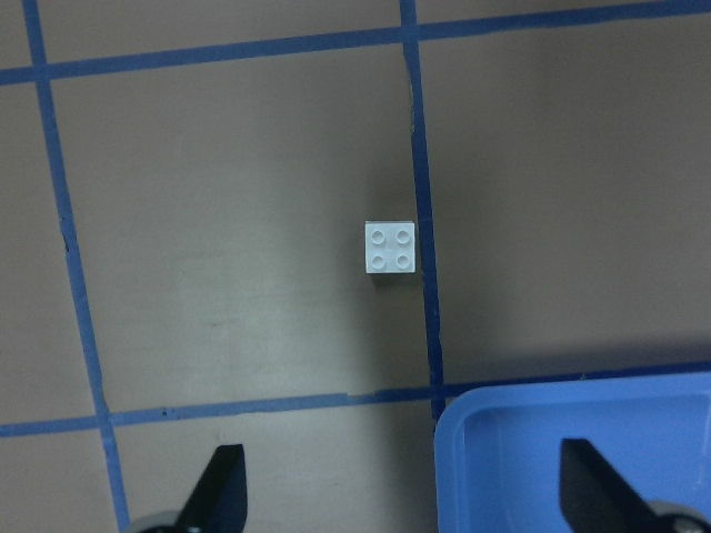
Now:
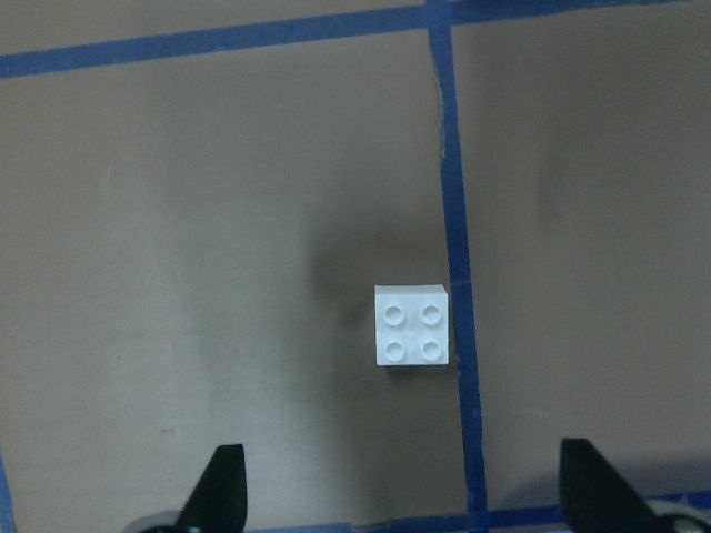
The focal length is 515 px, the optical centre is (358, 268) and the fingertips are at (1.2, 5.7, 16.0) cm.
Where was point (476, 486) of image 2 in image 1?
[435, 366]
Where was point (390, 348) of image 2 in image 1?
[374, 260]
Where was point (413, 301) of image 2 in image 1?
[391, 228]
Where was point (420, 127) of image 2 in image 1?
[397, 110]
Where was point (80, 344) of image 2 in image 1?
[156, 263]
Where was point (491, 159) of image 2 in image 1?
[446, 133]
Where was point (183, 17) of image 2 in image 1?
[235, 32]
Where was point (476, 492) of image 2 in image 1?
[435, 370]
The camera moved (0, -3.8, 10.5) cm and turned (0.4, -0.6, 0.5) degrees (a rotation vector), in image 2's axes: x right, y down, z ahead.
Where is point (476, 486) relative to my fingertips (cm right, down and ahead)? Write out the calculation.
Same point in image 1: (435, 366)
Lens distortion: small
With the camera's turn undone = (435, 366) rotated by (-0.4, 0.6, -0.5) degrees = (442, 369)
Disparity in y = 369 − 486 = -117 px
Pixels from centre = 369 − 268 = 101 px
Depth = (focal length × move down − pixels from centre × move ahead) / disparity = (515 × (-3.8) − 101 × 10.5) / (-117) = (-1957 − 1060.5) / (-117) = -3017.5 / (-117) = 25.8 cm
Right of the camera = (x − centre x) × depth / focal length = (476 − 358) × 25.8 / 515 = 5.9 cm
Down from the camera = (y − centre y) × depth / focal length = (486 − 268) × 25.8 / 515 = 10.9 cm
From the fingertips = (right, down, depth) − fingertips = (5.9, 10.9, 25.8) − (1.2, 5.7, 16.0) = (4.7, 5.2, 9.8) cm
Between the fingers? no
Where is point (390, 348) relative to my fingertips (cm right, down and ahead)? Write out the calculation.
Same point in image 1: (374, 260)
Lens distortion: small
With the camera's turn undone = (374, 260) rotated by (-0.4, 0.6, -0.5) degrees = (379, 263)
Disparity in y = 263 − 348 = -85 px
Pixels from centre = 263 − 268 = -5 px
Depth = (focal length × move down − pixels from centre × move ahead) / disparity = (515 × (-3.8) − (-5) × 10.5) / (-85) = (-1957 − (-52.5)) / (-85) = -1904.5 / (-85) = 22.4 cm
Right of the camera = (x − centre x) × depth / focal length = (390 − 358) × 22.4 / 515 = 1.4 cm
Down from the camera = (y − centre y) × depth / focal length = (348 − 268) × 22.4 / 515 = 3.5 cm
From the fingertips = (right, down, depth) − fingertips = (1.4, 3.5, 22.4) − (1.2, 5.7, 16.0) = (0.2, -2.2, 6.4) cm
Between the fingers? no
